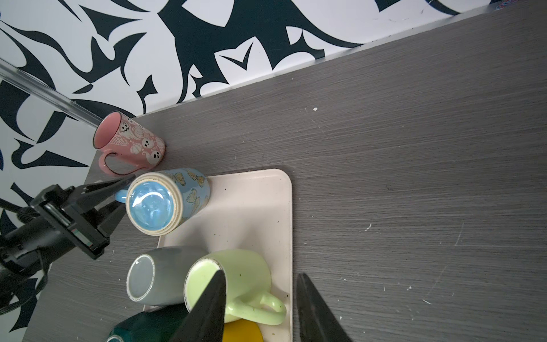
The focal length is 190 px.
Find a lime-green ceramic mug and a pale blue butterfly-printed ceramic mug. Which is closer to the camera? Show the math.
Lime-green ceramic mug: at (246, 275), depth: about 23.1 cm
Pale blue butterfly-printed ceramic mug: at (154, 201), depth: about 26.9 cm
Depths: 23.1 < 26.9
Answer: lime-green ceramic mug
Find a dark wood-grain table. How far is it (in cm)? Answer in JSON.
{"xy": [384, 177], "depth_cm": 27.3}
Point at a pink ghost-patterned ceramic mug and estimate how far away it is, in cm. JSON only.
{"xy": [130, 142], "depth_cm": 40.8}
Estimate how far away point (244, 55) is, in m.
0.436
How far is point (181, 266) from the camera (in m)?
0.280
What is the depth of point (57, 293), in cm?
46.9
